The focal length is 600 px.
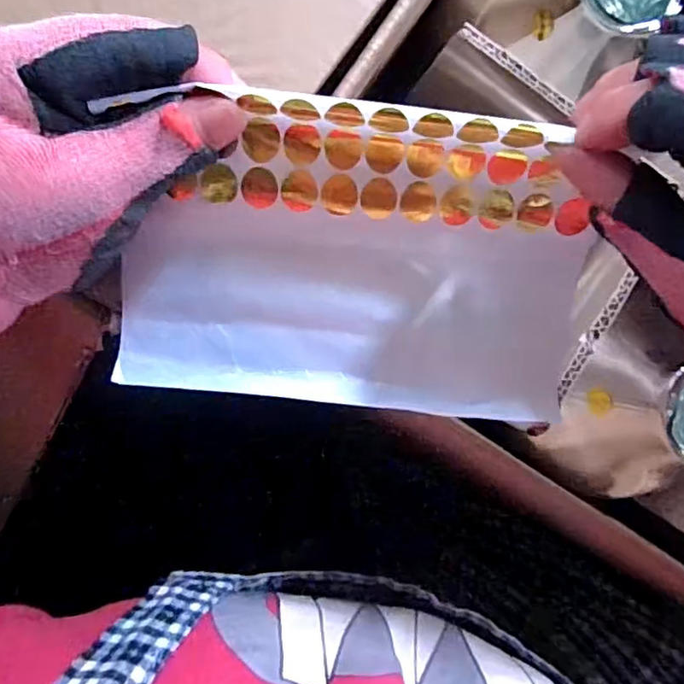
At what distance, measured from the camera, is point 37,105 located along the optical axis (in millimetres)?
154

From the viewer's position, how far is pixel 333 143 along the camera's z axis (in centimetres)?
17.9

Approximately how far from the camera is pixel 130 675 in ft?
0.72

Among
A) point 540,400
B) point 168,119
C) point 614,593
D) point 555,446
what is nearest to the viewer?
point 168,119

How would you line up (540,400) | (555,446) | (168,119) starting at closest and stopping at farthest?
1. (168,119)
2. (540,400)
3. (555,446)

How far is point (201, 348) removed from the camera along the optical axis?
0.729 ft

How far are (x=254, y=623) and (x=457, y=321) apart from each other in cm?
14.5

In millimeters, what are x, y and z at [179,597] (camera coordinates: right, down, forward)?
(-65, 100, 263)

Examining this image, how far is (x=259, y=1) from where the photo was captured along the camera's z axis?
211 mm

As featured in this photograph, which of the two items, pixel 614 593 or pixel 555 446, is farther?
pixel 614 593

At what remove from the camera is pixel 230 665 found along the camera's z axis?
0.23 m

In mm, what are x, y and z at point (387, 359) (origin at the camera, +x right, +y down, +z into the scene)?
(17, 5, 219)

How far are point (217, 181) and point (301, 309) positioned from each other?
2.17 inches

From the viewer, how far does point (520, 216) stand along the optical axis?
193mm

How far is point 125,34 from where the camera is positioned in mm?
149

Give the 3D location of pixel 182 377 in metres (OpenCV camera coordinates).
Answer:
(-0.058, 0.011, 0.224)

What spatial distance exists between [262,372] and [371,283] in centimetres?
5.2

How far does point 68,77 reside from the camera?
0.15 meters

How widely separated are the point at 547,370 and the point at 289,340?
94 millimetres

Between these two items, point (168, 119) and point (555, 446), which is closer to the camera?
point (168, 119)
